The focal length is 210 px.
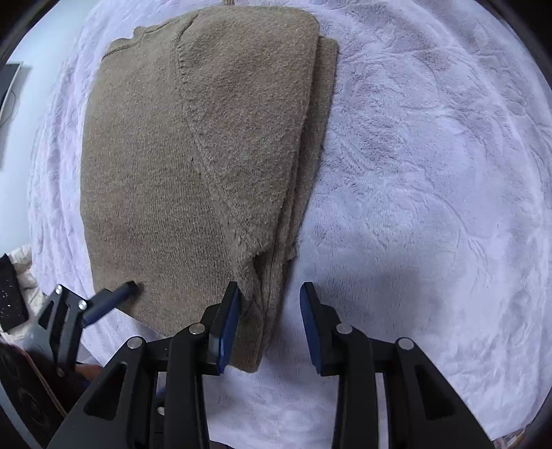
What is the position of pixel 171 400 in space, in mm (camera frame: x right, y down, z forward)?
(-27, 44, 40)

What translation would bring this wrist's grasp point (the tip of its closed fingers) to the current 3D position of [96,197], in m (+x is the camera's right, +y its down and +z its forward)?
(-0.169, -0.074, 0.022)

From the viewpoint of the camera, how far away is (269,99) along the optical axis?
0.287 ft

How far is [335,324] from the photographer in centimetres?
7.3

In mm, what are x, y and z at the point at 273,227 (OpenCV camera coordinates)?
(1, -4, 103)

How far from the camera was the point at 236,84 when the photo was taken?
0.090 meters

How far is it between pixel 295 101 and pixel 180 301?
0.139 metres

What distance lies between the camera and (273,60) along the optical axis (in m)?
0.082

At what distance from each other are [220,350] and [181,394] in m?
0.025

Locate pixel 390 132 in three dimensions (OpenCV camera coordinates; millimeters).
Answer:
(58, -50, 83)

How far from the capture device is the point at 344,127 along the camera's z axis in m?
0.091

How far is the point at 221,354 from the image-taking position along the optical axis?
0.213 feet

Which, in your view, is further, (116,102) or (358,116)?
(116,102)

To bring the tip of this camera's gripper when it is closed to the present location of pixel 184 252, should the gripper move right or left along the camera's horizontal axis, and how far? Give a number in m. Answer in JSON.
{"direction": "left", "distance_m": 0.054}

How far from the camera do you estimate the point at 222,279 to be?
120 millimetres

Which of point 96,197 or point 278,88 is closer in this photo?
point 278,88

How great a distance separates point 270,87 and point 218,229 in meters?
0.079

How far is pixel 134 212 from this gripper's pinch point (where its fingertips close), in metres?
0.112

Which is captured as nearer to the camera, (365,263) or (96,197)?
(365,263)

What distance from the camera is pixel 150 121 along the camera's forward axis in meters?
0.114

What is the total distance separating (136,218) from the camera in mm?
131

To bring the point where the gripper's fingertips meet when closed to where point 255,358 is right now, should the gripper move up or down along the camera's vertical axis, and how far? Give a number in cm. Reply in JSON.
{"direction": "down", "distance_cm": 4.1}

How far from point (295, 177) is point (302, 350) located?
102 millimetres

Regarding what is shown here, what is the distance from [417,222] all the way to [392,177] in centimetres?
2.6

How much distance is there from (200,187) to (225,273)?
50mm
